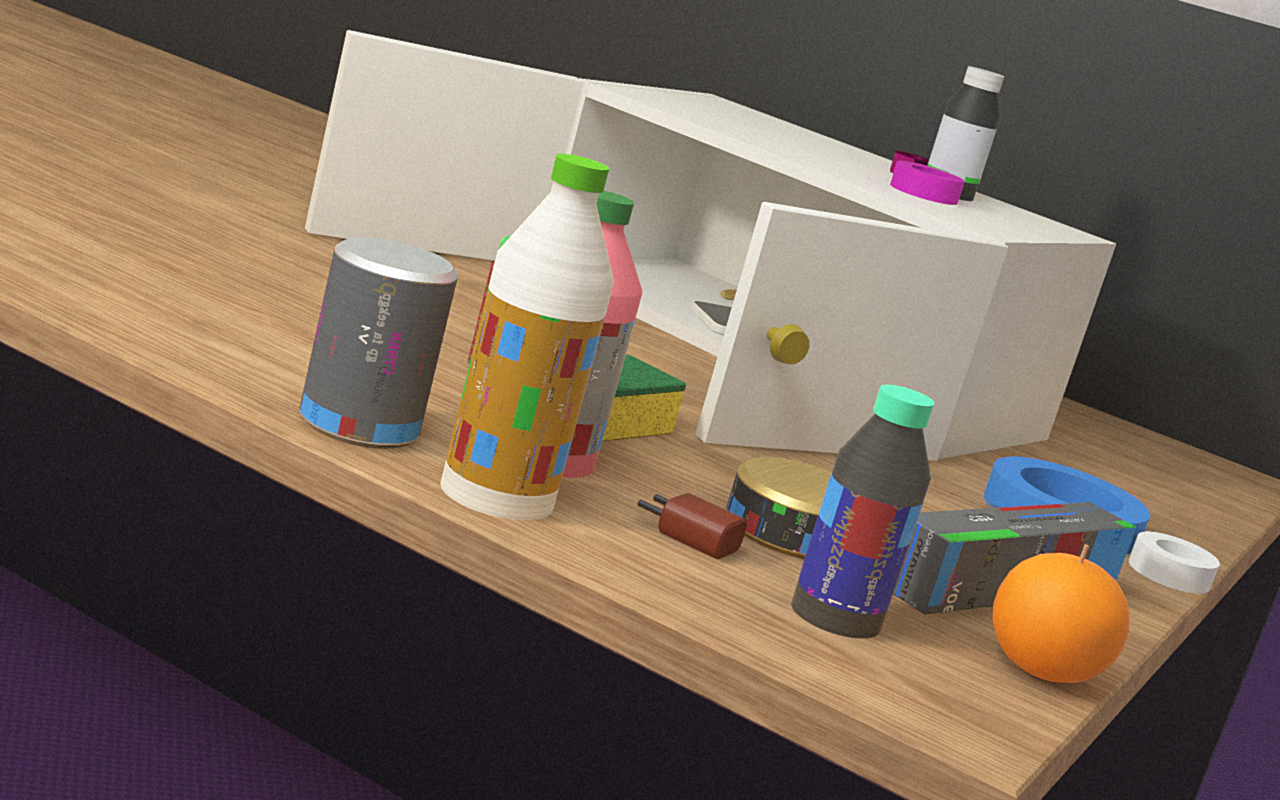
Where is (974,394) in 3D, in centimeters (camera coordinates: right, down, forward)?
(25.4, -0.4, 134.8)

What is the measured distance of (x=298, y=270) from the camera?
1373mm

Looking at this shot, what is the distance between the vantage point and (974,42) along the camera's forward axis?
1.649m

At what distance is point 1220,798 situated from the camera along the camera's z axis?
2714 mm

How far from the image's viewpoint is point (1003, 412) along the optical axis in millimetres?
1399

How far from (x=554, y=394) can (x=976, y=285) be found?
42.3 cm

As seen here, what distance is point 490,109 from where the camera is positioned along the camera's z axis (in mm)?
1505

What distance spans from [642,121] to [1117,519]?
639 mm

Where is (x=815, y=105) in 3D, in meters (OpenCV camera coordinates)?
(0.171, -0.288, 1.734)

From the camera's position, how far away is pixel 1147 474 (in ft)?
4.804

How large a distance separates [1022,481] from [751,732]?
0.686 meters

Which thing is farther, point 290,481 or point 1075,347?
point 1075,347

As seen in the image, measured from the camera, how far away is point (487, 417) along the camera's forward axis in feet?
3.235

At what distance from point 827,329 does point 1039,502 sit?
0.189 m

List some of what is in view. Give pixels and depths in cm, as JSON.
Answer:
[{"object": "bottle", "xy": [533, 352], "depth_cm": 97.1}]

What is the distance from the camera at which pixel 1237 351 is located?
61.81 inches

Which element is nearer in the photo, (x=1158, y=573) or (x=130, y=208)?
(x=1158, y=573)

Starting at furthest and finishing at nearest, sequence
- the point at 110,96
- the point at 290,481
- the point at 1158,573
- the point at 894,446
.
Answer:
1. the point at 110,96
2. the point at 1158,573
3. the point at 290,481
4. the point at 894,446
